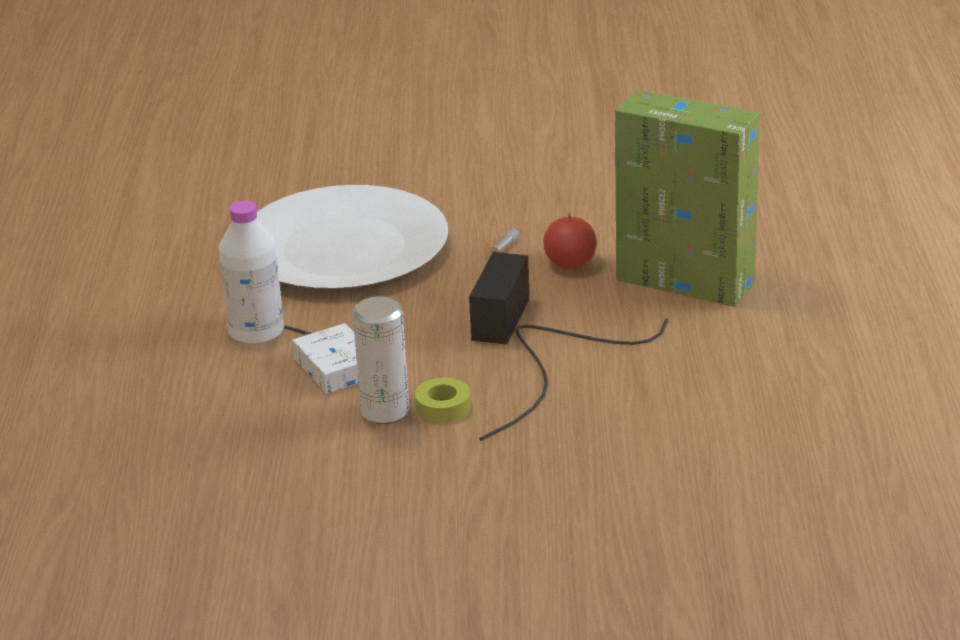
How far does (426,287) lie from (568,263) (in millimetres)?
172

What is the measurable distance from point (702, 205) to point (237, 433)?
59.0cm

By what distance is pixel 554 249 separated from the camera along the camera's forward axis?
2.64 m

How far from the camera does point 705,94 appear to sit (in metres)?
3.06

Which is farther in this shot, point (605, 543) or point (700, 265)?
point (700, 265)

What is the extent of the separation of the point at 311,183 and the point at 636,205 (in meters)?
0.51

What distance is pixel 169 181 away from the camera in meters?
2.90

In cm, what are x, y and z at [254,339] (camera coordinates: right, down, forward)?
(-25.9, 2.2, 254.8)

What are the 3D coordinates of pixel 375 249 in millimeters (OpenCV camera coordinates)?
(-128, -86, 2718)

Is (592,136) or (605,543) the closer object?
(605,543)

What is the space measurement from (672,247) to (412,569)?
59.4cm

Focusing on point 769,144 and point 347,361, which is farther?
point 769,144

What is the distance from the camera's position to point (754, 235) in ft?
8.47

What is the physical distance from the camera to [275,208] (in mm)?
2790

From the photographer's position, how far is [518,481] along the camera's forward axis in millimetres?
2297

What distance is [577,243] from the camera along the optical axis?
2630mm

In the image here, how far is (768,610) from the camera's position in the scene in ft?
6.89
